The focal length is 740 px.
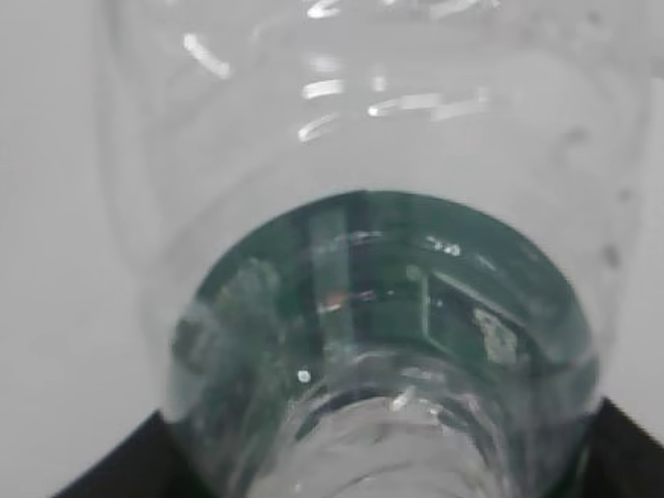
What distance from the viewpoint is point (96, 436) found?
25.6cm

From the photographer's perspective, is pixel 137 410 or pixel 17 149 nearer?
pixel 137 410

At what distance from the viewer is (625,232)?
0.319 meters

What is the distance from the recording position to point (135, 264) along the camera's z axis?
311 millimetres

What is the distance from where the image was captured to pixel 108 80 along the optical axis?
395mm

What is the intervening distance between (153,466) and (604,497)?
50mm

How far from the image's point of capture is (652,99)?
1.264 ft

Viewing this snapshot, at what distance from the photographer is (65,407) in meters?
0.264

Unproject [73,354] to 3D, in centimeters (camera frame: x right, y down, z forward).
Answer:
(-9.3, 3.8, 27.9)

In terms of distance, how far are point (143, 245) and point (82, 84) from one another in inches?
4.86

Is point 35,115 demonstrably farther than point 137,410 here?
Yes

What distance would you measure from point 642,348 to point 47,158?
27.2 cm

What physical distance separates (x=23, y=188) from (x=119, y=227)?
5.1cm

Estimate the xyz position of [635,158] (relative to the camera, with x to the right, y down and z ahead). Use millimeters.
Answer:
(148, -44, 352)

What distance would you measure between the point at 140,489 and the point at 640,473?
0.055 m

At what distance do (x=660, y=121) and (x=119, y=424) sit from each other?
0.973 ft

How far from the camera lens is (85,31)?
1.410 ft

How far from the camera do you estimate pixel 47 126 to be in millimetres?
371

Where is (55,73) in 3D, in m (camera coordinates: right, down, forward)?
(-0.144, -0.092, 0.401)

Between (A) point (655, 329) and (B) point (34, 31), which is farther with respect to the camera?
(B) point (34, 31)

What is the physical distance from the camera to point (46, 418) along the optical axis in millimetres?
262
